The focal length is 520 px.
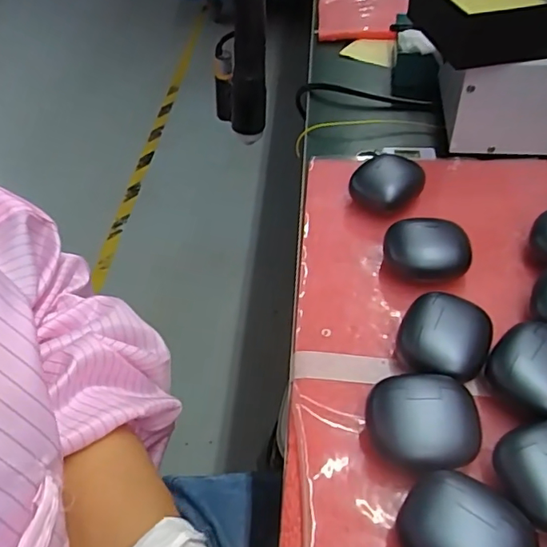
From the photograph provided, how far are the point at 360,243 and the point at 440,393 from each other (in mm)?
154

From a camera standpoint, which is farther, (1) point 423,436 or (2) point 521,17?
(2) point 521,17

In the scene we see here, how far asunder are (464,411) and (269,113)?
76.89 inches

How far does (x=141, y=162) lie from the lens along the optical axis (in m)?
1.848

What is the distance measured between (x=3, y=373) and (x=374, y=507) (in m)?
0.200

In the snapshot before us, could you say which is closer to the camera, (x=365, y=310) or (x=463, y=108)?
(x=365, y=310)

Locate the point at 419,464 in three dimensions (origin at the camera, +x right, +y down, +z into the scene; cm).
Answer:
(7.3, 9.6, 26.1)

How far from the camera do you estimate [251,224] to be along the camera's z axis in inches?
89.06

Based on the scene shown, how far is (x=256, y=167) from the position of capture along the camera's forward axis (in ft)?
7.370

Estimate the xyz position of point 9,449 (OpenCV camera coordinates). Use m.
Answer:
(-0.067, 0.045, 0.132)

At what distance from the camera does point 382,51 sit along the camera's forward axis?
62.7 centimetres

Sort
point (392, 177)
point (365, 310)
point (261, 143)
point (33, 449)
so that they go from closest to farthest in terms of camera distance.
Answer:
point (33, 449), point (365, 310), point (392, 177), point (261, 143)

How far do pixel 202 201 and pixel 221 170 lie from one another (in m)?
0.167

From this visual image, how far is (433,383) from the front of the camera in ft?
0.903

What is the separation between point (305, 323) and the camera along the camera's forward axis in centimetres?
34.5

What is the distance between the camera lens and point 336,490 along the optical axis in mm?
272

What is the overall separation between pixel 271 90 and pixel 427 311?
1.885 m

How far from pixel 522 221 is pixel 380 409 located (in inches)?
8.46

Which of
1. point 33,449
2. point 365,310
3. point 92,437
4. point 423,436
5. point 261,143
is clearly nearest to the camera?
point 33,449

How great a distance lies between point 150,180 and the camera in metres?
2.358

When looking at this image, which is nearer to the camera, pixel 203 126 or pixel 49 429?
pixel 49 429

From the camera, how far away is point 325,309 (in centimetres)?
35.2

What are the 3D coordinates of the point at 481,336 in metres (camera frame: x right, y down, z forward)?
(0.121, 0.037, 0.304)
